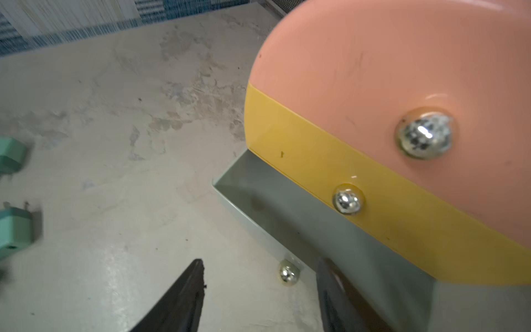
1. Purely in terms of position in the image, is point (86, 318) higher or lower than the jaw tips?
lower
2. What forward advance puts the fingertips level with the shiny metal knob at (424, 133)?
1.3 centimetres
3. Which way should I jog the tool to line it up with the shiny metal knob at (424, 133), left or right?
right
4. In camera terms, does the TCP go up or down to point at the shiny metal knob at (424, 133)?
up
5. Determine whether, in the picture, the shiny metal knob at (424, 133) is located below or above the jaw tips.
above
